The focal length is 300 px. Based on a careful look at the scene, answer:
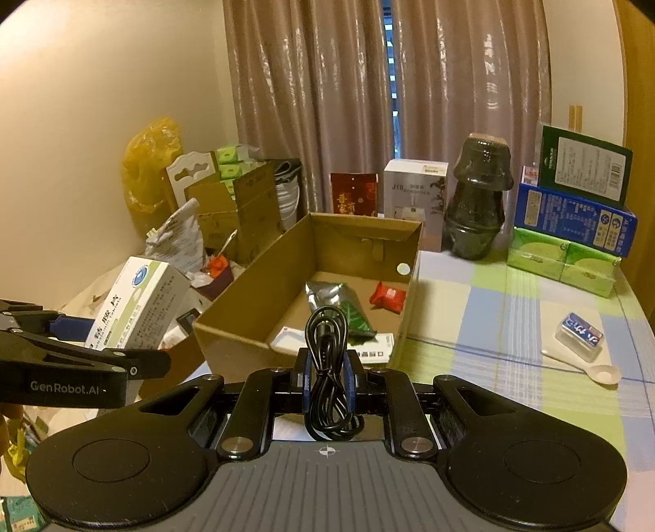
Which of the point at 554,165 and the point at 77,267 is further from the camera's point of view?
the point at 77,267

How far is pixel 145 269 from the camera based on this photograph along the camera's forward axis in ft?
0.598

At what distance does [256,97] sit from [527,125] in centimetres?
158.1

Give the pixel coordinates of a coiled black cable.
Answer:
[327, 368]

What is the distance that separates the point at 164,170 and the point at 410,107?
4.107 ft

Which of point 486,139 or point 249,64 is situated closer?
point 486,139

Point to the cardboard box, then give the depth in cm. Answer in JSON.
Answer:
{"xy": [245, 298], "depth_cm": 40.6}

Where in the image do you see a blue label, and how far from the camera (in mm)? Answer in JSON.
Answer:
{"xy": [580, 334], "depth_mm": 358}

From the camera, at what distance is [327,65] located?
4.404 ft

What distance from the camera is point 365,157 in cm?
159.8

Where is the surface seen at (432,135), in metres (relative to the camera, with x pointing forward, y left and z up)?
(1.393, -0.553, 0.771)

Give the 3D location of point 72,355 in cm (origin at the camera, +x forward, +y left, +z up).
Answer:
(10.6, 12.1, -3.4)

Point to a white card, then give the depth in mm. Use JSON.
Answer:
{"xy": [375, 348], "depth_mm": 395}

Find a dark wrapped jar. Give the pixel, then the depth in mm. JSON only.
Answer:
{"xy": [479, 201], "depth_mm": 545}

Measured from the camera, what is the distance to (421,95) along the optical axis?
1.299 m

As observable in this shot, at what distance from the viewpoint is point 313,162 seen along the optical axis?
65.28 inches

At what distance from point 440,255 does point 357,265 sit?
0.678 feet

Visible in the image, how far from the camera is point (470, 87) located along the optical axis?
3.813 ft

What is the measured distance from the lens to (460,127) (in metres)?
1.290

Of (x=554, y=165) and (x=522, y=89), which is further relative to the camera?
(x=522, y=89)

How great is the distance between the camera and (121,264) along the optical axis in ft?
4.598

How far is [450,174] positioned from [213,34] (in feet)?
6.329

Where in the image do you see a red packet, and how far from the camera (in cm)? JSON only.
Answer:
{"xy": [388, 296], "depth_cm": 50.2}
